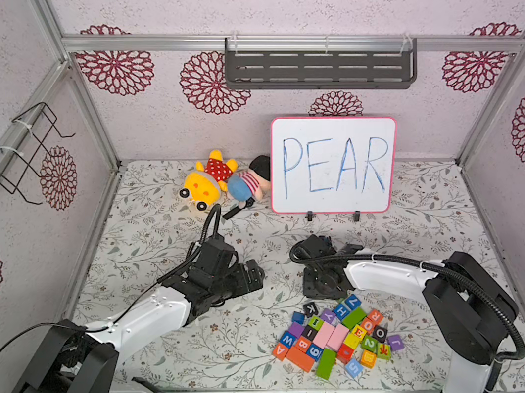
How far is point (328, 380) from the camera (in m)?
0.81
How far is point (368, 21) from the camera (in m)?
0.93
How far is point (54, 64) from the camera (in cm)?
94.9
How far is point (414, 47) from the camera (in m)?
0.92
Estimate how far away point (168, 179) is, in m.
1.19
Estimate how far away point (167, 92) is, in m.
1.07
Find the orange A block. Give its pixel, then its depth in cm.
(279, 351), 83.6 cm
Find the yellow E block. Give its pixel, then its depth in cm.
(353, 339), 84.4 cm
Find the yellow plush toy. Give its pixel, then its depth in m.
(203, 186), 1.076 m
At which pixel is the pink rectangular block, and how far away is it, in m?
(330, 336), 0.858 m
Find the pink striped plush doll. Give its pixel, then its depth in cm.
(254, 182), 108.8 cm
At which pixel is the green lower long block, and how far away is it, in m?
(326, 363), 0.833 m
